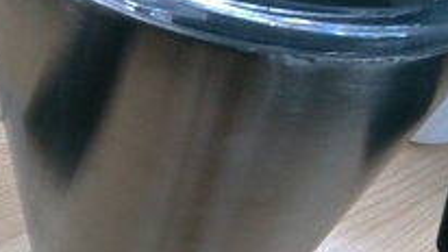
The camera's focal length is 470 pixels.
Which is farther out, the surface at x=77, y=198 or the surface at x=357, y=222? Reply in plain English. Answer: My answer is the surface at x=357, y=222.
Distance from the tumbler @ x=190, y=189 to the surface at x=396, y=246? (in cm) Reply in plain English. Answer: They're about 19.1 cm apart.
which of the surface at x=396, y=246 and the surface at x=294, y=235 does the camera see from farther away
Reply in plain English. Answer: The surface at x=396, y=246, it's more distant.
